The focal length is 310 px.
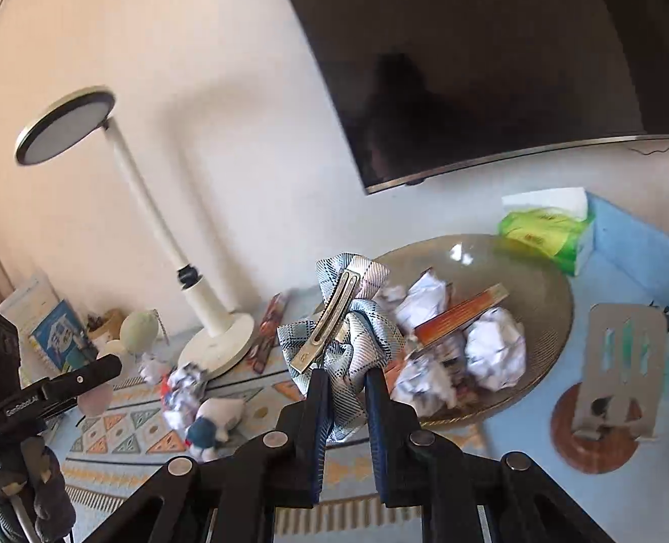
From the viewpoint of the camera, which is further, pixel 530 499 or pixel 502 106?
pixel 502 106

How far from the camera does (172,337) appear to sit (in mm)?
601

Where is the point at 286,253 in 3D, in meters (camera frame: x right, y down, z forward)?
(-0.080, -0.031, 0.522)

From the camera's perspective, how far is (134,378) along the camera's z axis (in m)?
0.514

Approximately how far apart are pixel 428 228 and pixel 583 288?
262 millimetres

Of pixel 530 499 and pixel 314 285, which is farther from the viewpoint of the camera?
pixel 314 285

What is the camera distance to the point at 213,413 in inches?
12.19

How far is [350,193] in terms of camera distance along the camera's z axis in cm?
47.4

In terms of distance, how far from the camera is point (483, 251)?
351mm

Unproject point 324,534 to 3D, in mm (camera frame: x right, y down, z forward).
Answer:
(-10, 210, 185)

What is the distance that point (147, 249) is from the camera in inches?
20.40

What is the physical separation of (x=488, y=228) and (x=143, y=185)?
556mm

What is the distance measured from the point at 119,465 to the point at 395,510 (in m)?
0.403

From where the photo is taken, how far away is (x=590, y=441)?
156mm

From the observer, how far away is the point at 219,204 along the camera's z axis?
0.484 metres

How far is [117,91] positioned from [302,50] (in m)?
0.331

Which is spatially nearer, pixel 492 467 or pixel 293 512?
pixel 492 467

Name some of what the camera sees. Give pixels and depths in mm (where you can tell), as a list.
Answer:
- shallow glass bowl [547,293]
- blue plaid hair bow [344,338]: 129 mm
- mounted dark television [516,56]: 274 mm
- green tissue pack [547,233]: 346 mm
